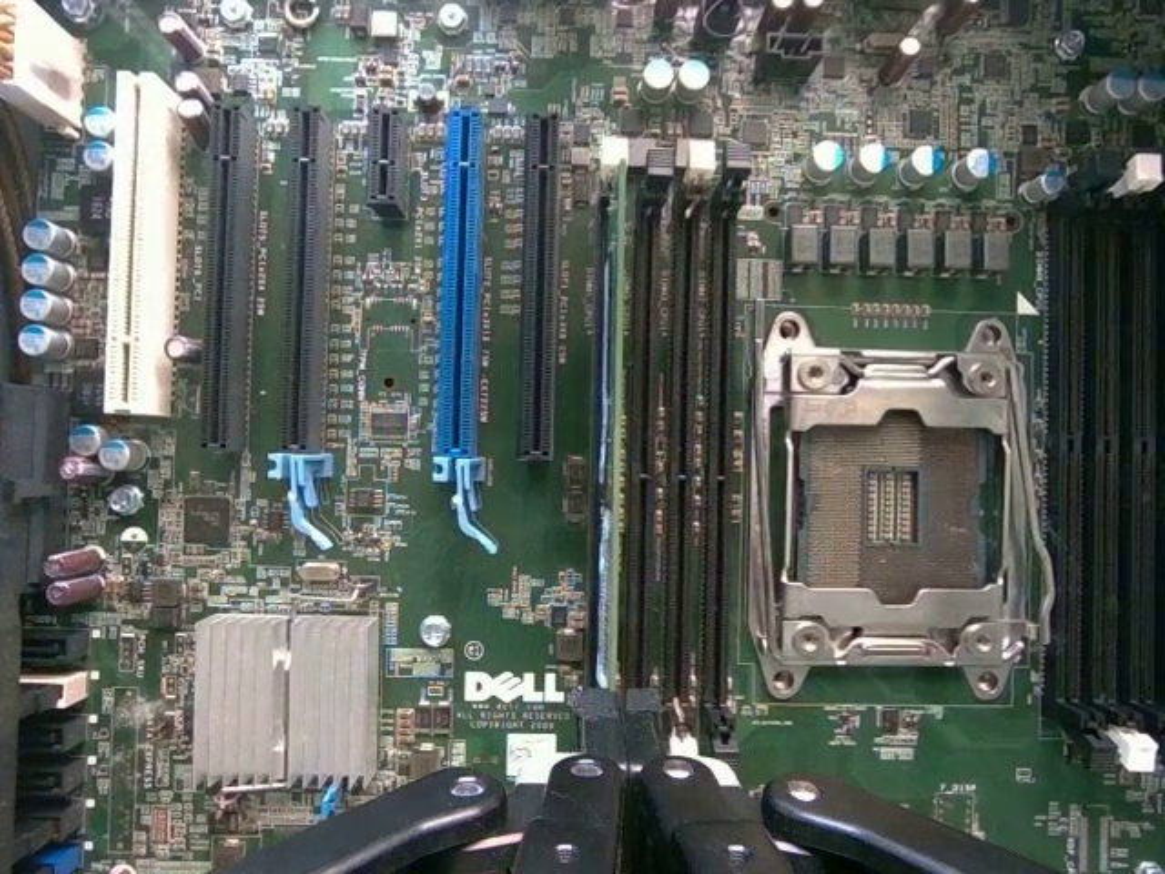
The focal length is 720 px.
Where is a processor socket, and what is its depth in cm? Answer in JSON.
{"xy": [891, 494], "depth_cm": 19.3}
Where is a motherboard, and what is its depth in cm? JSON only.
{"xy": [403, 601], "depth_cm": 19.1}
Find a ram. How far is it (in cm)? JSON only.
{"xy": [605, 456], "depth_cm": 18.7}
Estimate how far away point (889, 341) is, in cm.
19.6
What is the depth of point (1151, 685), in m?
0.193
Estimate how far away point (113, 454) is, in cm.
18.2
